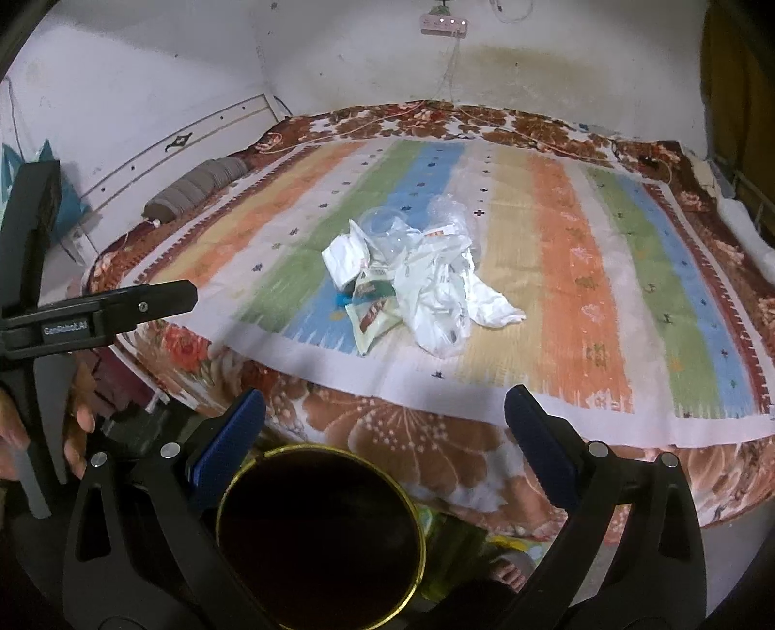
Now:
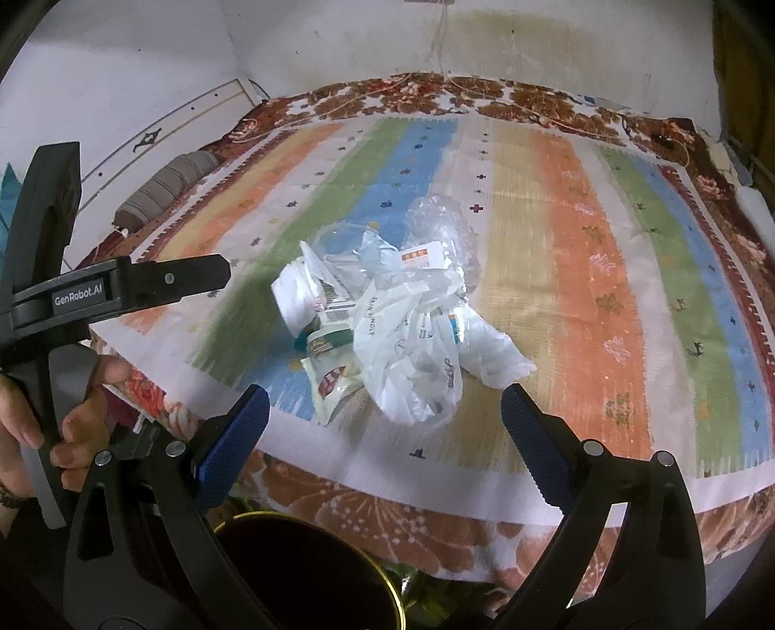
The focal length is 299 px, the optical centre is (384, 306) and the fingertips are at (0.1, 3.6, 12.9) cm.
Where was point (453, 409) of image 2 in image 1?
[464, 343]
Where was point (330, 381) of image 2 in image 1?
[372, 314]
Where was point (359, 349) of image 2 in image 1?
[398, 285]
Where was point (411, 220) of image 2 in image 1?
[431, 210]
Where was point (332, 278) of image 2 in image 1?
[373, 245]
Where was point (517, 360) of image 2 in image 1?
[511, 312]
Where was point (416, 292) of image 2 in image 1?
[438, 250]
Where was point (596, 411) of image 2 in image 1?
[578, 354]
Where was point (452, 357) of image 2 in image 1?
[463, 303]
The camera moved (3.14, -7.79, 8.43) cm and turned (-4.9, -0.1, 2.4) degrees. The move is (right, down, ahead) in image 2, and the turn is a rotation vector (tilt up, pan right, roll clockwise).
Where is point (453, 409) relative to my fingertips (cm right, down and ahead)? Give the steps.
Same point in image 1: (464, 343)
Lens distortion: small
With the camera's turn undone = (464, 343) rotated by (4.9, 0.1, -2.4) degrees = (465, 314)
Parallax in y = 314 − 409 = -95 px
Pixels from centre = 314 − 306 = 8 px
Depth = (focal length × move down − pixels from centre × move ahead) / parallax = (299 × (-7.79) − 8 × 8.43) / (-95) = (-2329.21 − 67.44) / (-95) = -2396.65 / (-95) = 25.2 cm
Right of the camera ≈ 6.2 cm
Down from the camera ≈ 9.3 cm
From the fingertips = (right, down, depth) − fingertips = (6.2, 9.3, 25.2) − (0.1, 3.6, 12.9) = (6.1, 5.7, 12.3) cm
Is that point where the fingertips would close? no
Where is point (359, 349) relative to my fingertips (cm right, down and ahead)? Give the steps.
Same point in image 1: (398, 285)
Lens distortion: small
With the camera's turn undone = (398, 285) rotated by (4.9, 0.1, -2.4) degrees = (397, 259)
Parallax in y = 259 − 349 = -90 px
Pixels from centre = 259 − 306 = -47 px
Depth = (focal length × move down − pixels from centre × move ahead) / parallax = (299 × (-7.79) − (-47) × 8.43) / (-90) = (-2329.21 − (-396.21)) / (-90) = -1933 / (-90) = 21.5 cm
Right of the camera = (x − centre x) × depth / focal length = (359 − 384) × 21.5 / 299 = -1.8 cm
Down from the camera = (y − centre y) × depth / focal length = (349 − 306) × 21.5 / 299 = 3.1 cm
From the fingertips = (right, down, depth) − fingertips = (-1.8, 3.1, 21.5) − (0.1, 3.6, 12.9) = (-1.9, -0.5, 8.6) cm
Is that point where the fingertips would close? no
